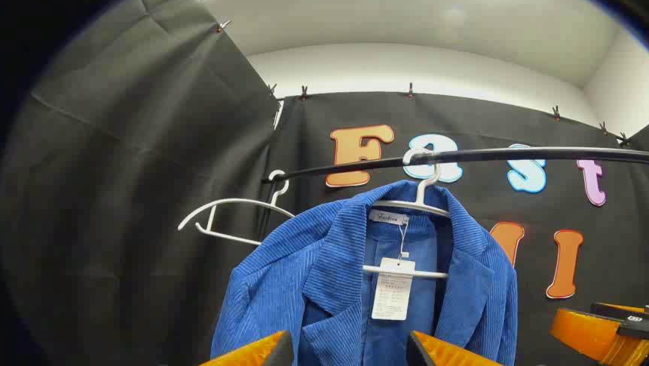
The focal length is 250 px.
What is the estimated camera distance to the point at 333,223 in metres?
0.260

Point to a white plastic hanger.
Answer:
[421, 204]

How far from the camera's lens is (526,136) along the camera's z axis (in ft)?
2.468

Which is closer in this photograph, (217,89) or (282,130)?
(217,89)

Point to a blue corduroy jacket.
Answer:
[362,313]

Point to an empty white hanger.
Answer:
(227, 215)

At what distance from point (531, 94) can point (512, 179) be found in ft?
4.751

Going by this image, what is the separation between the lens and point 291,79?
1.921m

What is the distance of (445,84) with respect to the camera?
1554 mm

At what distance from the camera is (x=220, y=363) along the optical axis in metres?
0.082

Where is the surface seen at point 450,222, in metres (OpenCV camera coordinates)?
(0.165, 0.056, 0.282)

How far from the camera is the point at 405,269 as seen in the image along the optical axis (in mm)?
267

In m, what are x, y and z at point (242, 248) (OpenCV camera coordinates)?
(-0.343, 0.291, 0.914)

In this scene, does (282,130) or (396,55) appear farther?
(396,55)

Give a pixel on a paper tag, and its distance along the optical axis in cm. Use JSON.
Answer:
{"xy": [393, 288], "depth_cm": 26.2}

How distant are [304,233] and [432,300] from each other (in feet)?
0.613

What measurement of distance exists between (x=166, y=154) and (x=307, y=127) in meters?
0.652

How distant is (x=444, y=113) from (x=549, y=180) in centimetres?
55.6

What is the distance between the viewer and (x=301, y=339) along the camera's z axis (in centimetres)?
20.8

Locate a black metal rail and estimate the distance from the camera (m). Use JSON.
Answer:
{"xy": [476, 157], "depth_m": 0.265}

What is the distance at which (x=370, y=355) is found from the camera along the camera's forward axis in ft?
0.774

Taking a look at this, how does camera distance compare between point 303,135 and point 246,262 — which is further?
point 303,135
